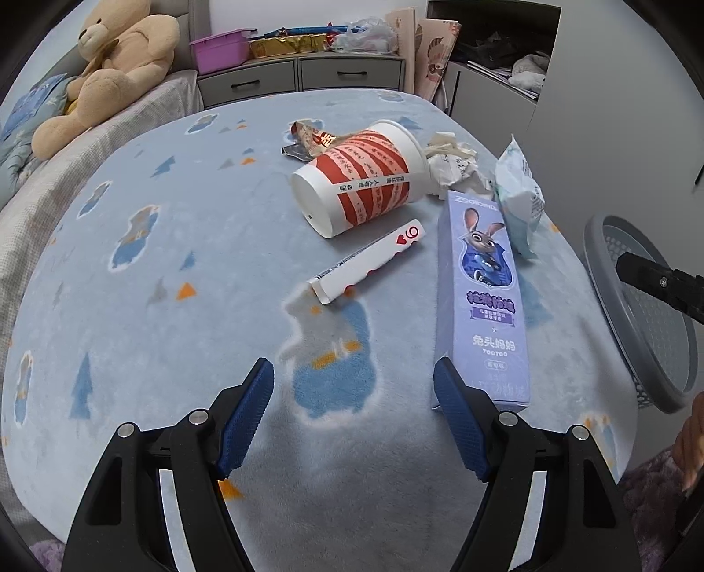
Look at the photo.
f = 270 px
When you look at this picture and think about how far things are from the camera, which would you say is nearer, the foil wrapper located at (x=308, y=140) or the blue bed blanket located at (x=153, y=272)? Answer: The blue bed blanket, I think.
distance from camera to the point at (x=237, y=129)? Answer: The camera is 0.313 metres from the point at (x=237, y=129).
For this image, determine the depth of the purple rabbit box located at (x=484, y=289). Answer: 0.134 metres from the camera.
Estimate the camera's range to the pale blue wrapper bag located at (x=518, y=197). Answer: 0.146 metres.
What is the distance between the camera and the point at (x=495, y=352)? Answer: It's 0.115 metres away.
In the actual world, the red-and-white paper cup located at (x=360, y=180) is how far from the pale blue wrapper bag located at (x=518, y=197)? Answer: It comes to 0.106 metres.
